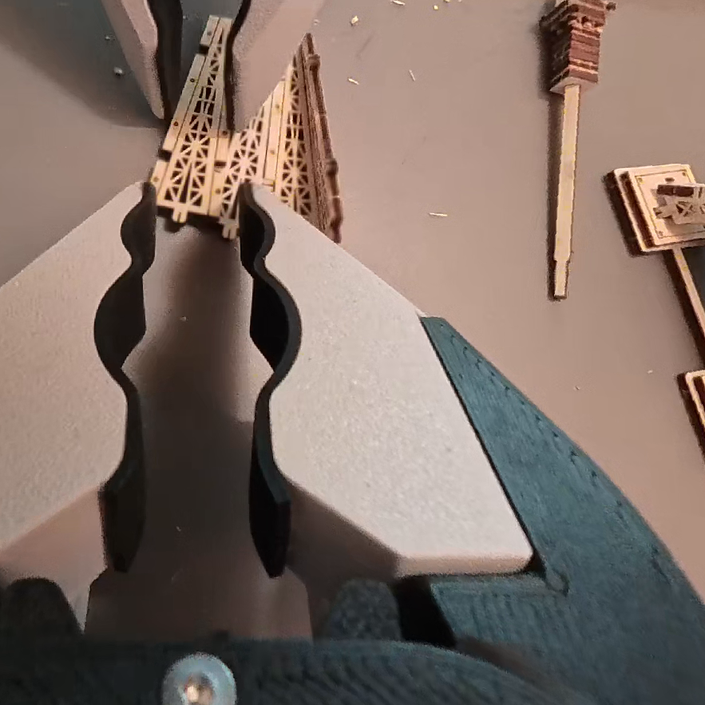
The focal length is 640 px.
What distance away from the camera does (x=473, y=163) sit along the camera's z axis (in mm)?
189

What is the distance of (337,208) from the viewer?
16.2cm

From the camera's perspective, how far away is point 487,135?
0.193m

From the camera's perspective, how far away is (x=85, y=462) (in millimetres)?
70

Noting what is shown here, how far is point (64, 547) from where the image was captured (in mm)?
67

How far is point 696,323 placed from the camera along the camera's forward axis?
208 mm

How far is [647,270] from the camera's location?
206 millimetres

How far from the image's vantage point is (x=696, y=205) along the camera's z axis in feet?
0.647
